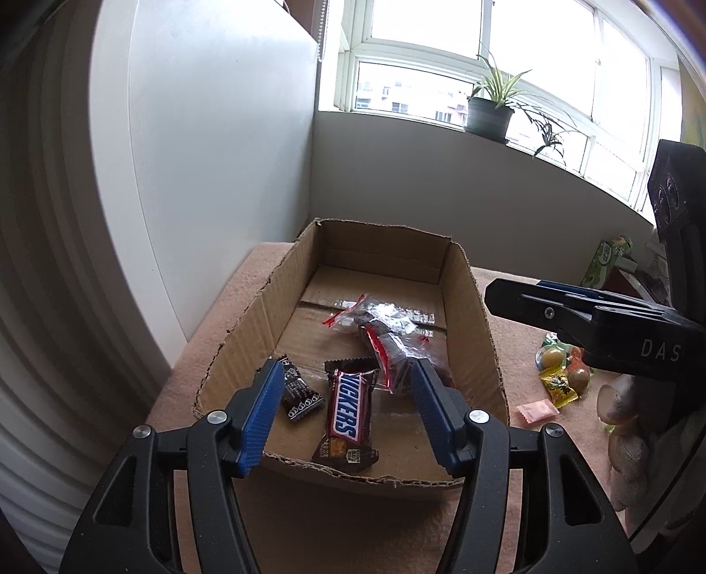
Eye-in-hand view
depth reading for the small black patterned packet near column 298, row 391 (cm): 18
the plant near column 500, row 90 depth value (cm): 51
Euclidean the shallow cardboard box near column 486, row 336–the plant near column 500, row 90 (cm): 76
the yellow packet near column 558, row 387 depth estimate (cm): 19
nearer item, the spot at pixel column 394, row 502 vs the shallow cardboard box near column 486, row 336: spot at pixel column 394, row 502
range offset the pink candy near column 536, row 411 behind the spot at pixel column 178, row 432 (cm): 11
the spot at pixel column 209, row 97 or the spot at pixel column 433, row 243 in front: spot at pixel column 209, row 97
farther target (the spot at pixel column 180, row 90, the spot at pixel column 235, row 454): spot at pixel column 180, row 90
